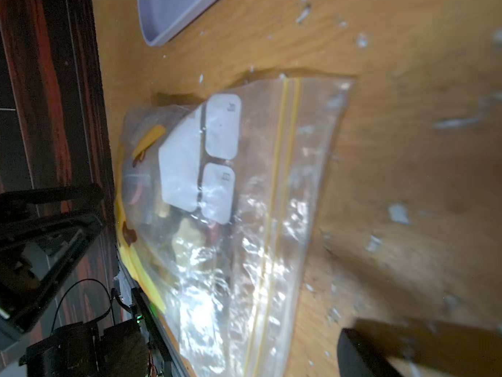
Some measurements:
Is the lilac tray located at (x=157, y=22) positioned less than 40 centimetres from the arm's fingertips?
Yes.
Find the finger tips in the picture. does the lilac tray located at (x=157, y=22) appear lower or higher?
In the picture, the lilac tray located at (x=157, y=22) appears higher than the finger tips.
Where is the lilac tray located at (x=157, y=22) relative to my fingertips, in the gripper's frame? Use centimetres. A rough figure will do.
Shift 7 centimetres left, 12 centimetres up and 18 centimetres forward.
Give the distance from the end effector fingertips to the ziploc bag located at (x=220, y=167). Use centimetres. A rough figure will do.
7 centimetres.
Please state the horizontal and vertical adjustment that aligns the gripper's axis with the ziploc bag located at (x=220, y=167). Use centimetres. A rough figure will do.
1 centimetre left, then 5 centimetres up.
